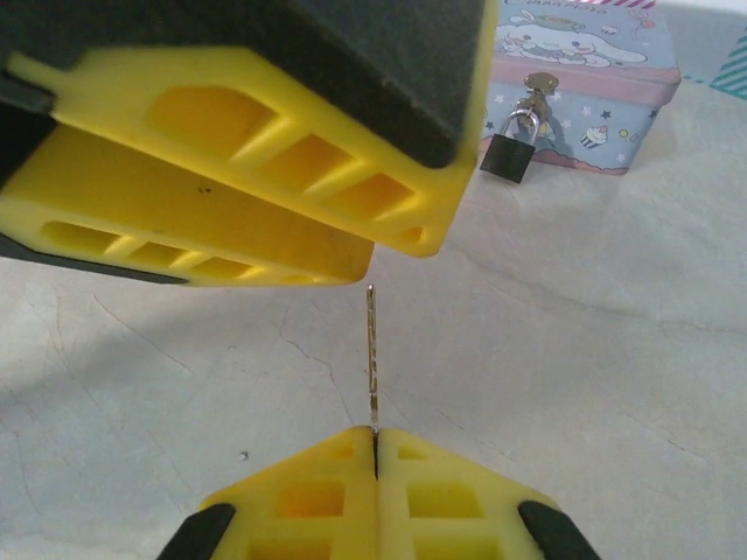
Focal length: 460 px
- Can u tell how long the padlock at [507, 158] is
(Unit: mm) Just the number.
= 50
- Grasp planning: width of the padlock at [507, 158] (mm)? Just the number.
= 30
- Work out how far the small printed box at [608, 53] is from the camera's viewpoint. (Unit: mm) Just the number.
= 319
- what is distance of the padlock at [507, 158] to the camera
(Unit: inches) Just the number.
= 13.1
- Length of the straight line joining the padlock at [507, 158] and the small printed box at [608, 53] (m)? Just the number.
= 0.099
